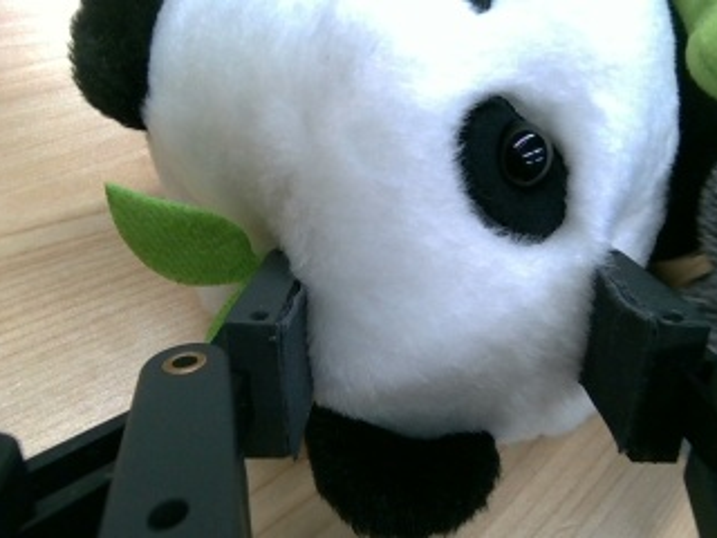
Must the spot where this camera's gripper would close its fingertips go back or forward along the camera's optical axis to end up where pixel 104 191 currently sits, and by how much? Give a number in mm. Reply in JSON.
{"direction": "forward", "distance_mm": 43}

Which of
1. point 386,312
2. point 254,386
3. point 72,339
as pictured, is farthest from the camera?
point 72,339

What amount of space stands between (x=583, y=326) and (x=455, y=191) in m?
0.03

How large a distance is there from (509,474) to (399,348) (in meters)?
0.07

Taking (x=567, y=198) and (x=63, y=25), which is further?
(x=63, y=25)

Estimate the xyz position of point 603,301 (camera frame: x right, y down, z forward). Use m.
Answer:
(0.042, 0.006, 0.081)

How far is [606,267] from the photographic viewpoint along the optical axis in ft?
0.27

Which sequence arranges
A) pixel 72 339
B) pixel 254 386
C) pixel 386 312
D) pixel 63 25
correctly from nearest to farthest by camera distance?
pixel 254 386 < pixel 386 312 < pixel 72 339 < pixel 63 25

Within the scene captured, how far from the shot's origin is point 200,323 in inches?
5.60

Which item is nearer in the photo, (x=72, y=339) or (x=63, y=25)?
(x=72, y=339)

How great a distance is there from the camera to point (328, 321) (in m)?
0.09

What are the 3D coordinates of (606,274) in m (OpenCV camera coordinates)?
(0.043, 0.001, 0.082)

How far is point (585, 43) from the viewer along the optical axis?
8.8cm

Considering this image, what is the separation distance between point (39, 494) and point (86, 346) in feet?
0.24

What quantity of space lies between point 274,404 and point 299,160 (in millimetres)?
48

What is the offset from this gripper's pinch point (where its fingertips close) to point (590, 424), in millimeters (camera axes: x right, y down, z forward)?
(60, 44, 43)

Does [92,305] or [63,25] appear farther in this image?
[63,25]

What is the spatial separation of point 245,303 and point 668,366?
66 millimetres

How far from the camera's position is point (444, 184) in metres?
0.09

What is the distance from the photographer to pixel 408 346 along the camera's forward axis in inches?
3.89

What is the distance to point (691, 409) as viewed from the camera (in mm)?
69

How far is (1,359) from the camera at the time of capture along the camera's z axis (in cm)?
12.6

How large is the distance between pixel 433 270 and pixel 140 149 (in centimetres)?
12.0

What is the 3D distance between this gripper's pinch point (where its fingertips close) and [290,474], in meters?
0.06

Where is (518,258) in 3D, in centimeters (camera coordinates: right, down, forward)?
(2.8, -0.2, 8.2)

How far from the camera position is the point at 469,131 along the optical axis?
0.297 feet

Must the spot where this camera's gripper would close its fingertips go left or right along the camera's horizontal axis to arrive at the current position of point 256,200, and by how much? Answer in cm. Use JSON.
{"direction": "left", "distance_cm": 3.7}
